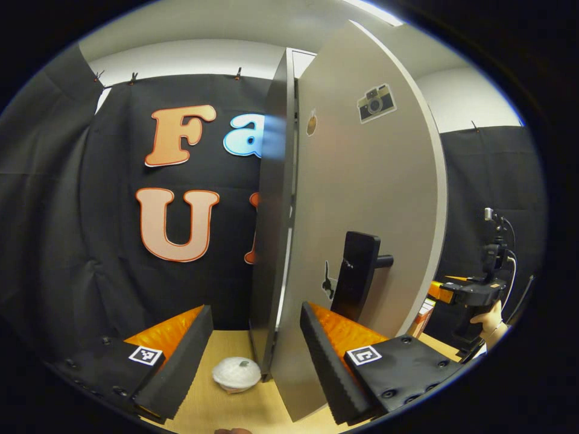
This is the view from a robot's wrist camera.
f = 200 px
1. How far away from the viewer does pixel column 125, row 108 sit? No need to be exact.
The camera is 47 cm from pixel column 125, row 108.
2. Let me know the depth of pixel column 210, row 157. No need to be exact.
It's 64 cm away.
3. Tell me how far into the scene pixel column 117, row 323 sits, measured from the camera. No need to be exact.
48 cm or so.
4. If you stretched a string from pixel column 159, row 106 straight to pixel column 143, row 319, how long would it be? No need to be exact.
They're about 108 cm apart.
5. need distance pixel column 125, row 108 to pixel column 210, row 157
No need to be exact.
Looks like 53 cm.
6. How far into the scene is pixel column 112, row 138, counting from the camera? No need to be exact.
Around 47 cm.
